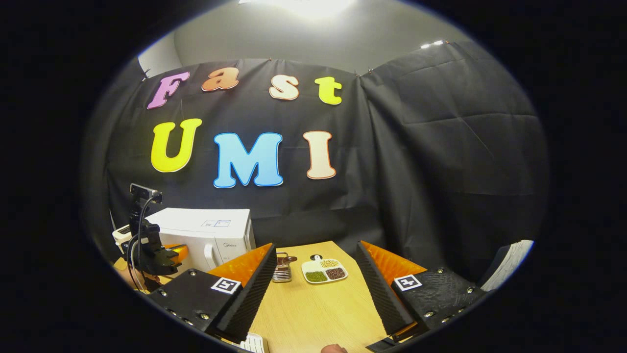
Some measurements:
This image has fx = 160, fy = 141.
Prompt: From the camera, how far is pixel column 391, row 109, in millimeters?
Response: roughly 758 millimeters

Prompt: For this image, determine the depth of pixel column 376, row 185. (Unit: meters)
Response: roughly 0.871 meters

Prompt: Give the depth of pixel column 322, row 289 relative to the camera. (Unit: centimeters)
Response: roughly 38.0 centimeters

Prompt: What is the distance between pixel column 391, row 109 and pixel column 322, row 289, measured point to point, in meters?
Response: roughly 1.032 meters

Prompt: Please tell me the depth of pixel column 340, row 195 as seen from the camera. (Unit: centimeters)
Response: roughly 87.6 centimeters

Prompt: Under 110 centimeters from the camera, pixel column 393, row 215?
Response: yes

